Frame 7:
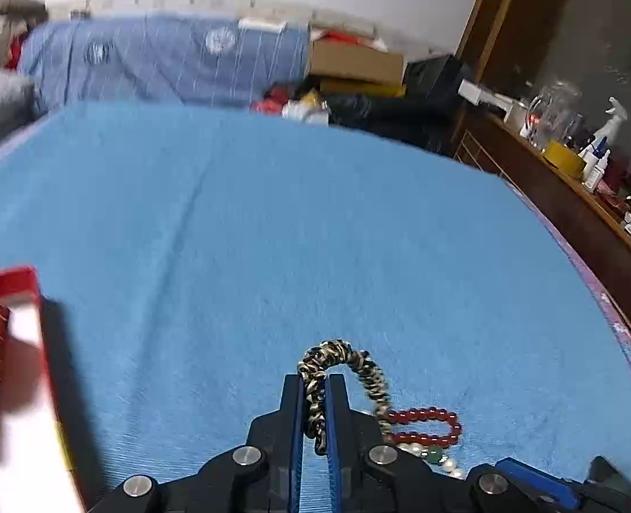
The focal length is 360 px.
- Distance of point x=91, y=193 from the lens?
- Estimated at 1.0 feet.
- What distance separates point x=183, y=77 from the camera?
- 4.3 feet, roughly.
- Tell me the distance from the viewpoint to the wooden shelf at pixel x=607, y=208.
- It's roughly 1.9 feet from the lens.
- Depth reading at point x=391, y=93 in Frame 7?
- Roughly 4.0 feet.
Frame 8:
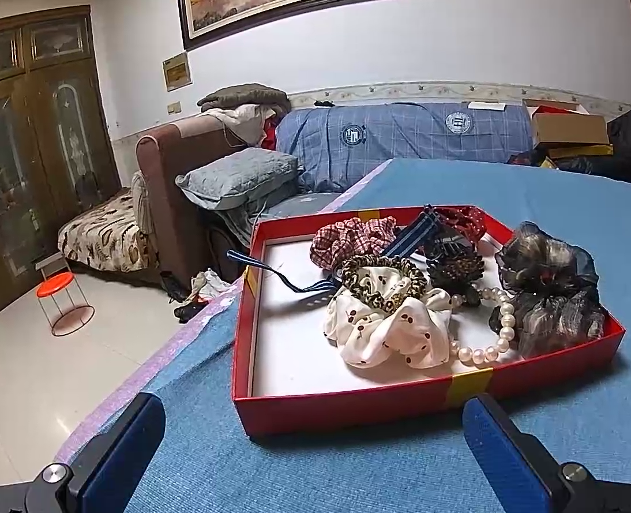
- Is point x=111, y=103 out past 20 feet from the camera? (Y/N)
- N
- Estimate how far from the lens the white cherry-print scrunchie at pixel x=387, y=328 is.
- 0.7 feet from the camera.
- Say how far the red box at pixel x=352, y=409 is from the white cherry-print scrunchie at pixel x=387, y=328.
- 0.2 feet
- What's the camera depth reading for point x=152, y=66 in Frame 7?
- Point x=152, y=66 in Frame 7 sits about 4.1 feet away.
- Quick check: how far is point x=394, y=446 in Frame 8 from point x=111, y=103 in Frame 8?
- Somewhere around 13.2 feet.
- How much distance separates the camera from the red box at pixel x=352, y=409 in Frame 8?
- Its depth is about 0.6 feet.
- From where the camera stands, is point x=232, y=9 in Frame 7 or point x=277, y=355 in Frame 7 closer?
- Point x=277, y=355 in Frame 7 is closest.
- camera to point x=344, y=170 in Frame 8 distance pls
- It's roughly 6.2 feet from the lens.
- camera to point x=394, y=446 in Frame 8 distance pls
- It's 0.5 feet away.
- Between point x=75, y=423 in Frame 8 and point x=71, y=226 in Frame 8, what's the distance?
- Best guess: 6.4 feet.
